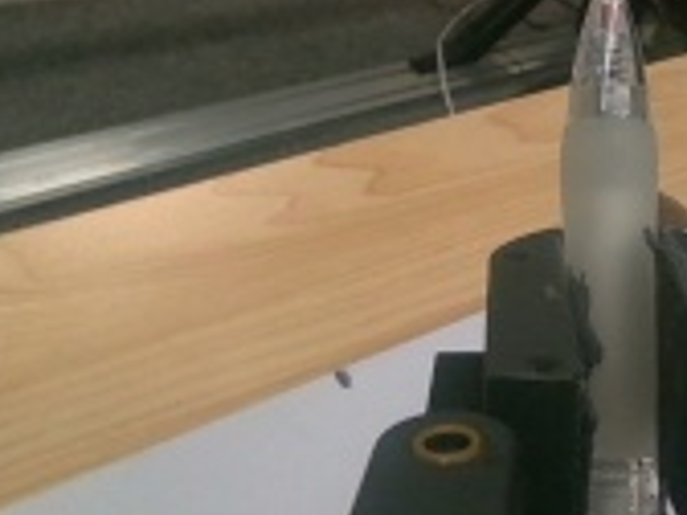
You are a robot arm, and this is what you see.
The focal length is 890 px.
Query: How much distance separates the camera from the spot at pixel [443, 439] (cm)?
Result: 7.5
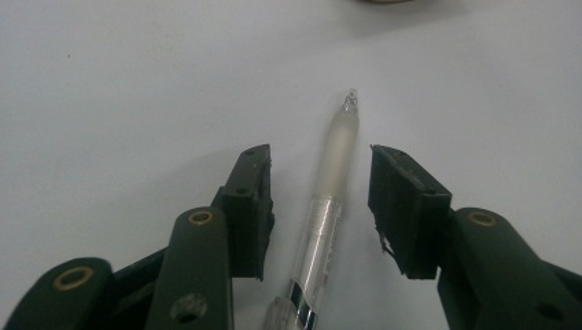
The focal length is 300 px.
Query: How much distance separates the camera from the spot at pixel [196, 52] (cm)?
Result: 14.1
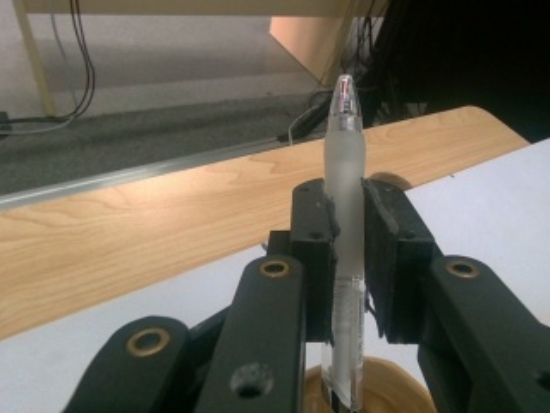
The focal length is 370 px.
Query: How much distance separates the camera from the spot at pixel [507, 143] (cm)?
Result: 42.8
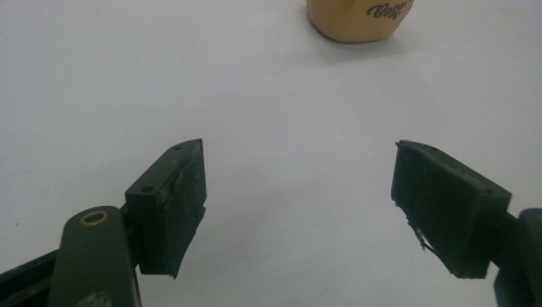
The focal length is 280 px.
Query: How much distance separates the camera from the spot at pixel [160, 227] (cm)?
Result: 6.7
